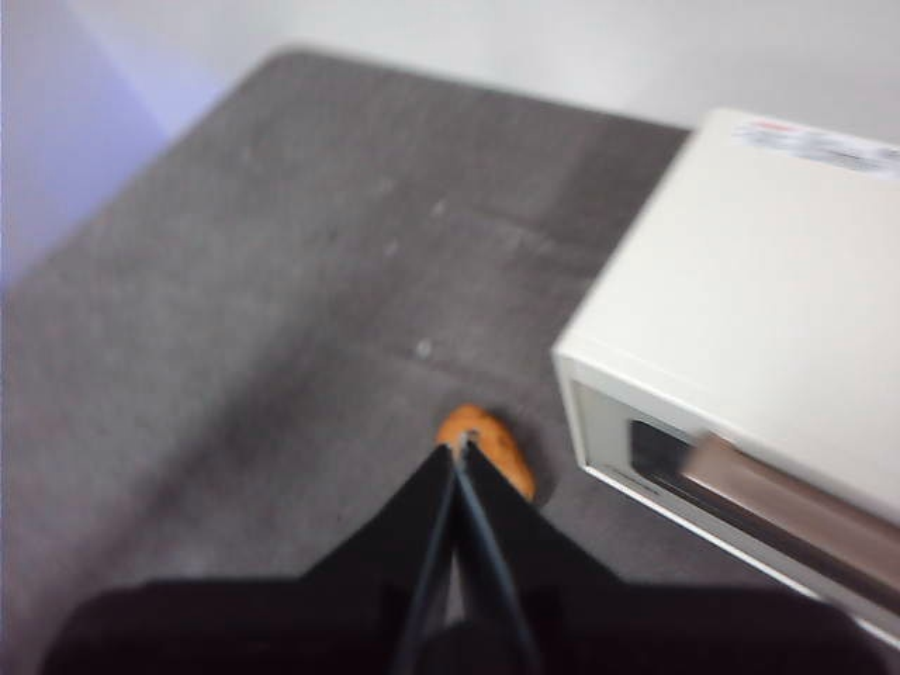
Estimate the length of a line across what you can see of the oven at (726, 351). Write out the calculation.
True size ≈ 28.6 cm
Edge pixels: (726, 111), (726, 550)
Size in the image = 550 - 111 = 439 px
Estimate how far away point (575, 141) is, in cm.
70.3
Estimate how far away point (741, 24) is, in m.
0.548
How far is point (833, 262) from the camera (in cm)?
32.4
